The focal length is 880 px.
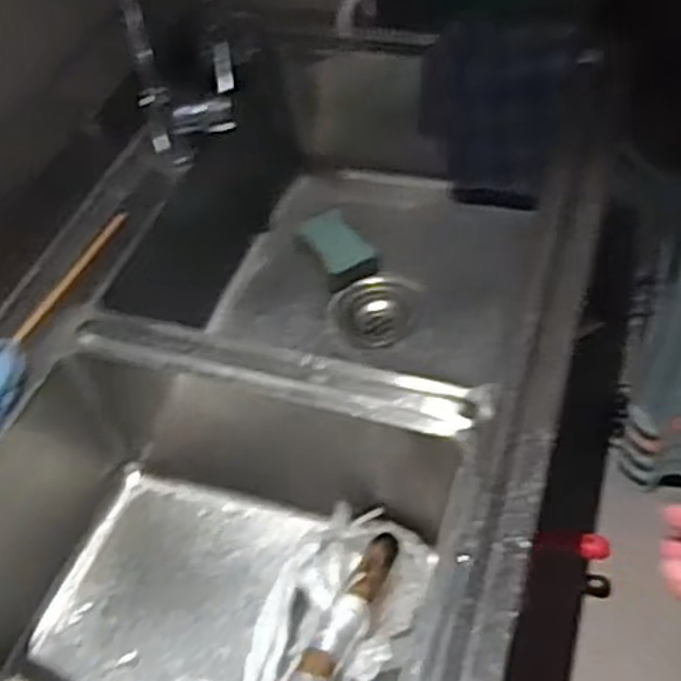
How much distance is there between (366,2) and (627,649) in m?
1.010

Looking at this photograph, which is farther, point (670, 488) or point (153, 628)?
point (670, 488)

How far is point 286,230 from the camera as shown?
125.0cm

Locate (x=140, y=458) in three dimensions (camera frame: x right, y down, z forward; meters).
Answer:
(-0.230, 0.133, 1.039)

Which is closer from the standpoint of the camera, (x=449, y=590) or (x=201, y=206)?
(x=449, y=590)

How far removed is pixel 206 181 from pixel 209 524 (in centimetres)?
41.1

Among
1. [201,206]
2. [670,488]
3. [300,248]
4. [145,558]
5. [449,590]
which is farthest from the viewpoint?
[670,488]

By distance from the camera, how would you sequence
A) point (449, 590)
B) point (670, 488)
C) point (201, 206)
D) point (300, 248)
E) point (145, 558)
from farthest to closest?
point (670, 488)
point (300, 248)
point (201, 206)
point (145, 558)
point (449, 590)

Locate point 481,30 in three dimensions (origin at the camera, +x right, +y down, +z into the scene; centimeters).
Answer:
(17.2, -38.0, 103.6)

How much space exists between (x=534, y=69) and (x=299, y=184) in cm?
38.6

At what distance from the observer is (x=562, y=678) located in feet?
4.450

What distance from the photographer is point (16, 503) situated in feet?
2.901

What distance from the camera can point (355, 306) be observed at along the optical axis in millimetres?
1177

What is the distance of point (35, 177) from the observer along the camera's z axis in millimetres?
972

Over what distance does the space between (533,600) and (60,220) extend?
885 millimetres

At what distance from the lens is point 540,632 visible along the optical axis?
1354 mm

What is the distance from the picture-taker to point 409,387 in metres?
0.818

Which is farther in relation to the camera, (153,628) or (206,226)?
(206,226)

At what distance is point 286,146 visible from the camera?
4.055 ft

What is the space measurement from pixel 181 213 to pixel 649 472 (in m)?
0.907

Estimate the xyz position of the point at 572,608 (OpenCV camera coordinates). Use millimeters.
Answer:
(353, 402, 1390)

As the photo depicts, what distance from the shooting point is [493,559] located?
69.2 cm

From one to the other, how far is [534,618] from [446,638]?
751 mm
